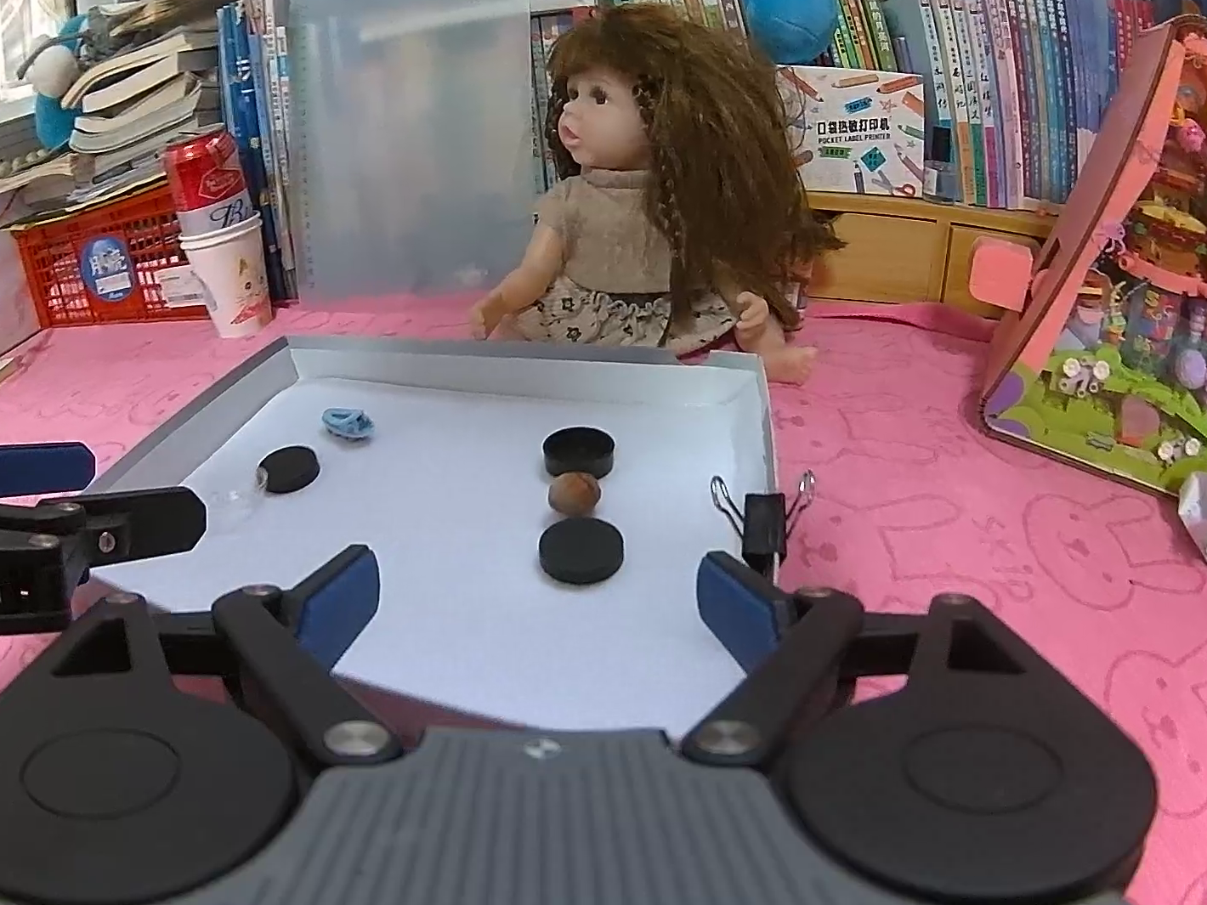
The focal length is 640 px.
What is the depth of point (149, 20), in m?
0.429
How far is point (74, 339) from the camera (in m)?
0.574
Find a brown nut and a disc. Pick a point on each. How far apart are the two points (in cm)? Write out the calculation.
Brown nut: at (573, 494), depth ≈ 26.3 cm
Disc: at (577, 551), depth ≈ 24.1 cm
Gap in the image plane ≈ 2.0 cm
Depth gap = 26.3 − 24.1 = 2.2 cm
Distance = √(gap in the image plane² + depth gap²) = √(2.0² + 2.2²) = 3.0 cm
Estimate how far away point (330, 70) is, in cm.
47.3
